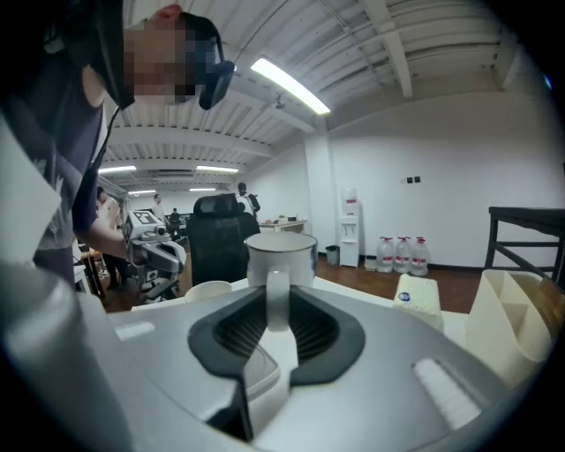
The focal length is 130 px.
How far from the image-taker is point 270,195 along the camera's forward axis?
3551 millimetres

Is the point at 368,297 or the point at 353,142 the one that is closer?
the point at 368,297

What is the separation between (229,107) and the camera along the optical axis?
169.4 cm

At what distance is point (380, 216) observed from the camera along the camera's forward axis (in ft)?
5.799

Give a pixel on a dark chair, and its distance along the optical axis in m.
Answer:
(216, 234), 0.798 m

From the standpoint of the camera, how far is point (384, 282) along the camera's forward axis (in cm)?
136.0

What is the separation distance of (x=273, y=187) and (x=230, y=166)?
1.720 metres

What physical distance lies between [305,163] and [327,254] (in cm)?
184.7

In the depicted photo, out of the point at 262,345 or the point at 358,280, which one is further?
the point at 358,280

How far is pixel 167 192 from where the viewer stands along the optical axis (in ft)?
12.097

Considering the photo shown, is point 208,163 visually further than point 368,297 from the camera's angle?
Yes

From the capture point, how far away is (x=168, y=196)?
12.178 ft

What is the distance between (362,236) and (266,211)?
2.561 metres

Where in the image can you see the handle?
[276, 296]

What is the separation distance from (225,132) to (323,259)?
3.238 m

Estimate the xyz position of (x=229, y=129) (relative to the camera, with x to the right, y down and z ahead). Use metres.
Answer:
(-1.056, -1.938, 2.299)

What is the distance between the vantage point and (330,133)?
2.130 meters

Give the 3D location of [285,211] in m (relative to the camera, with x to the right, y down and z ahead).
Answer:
(0.098, -0.301, 3.212)

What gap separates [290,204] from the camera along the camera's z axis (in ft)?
10.066
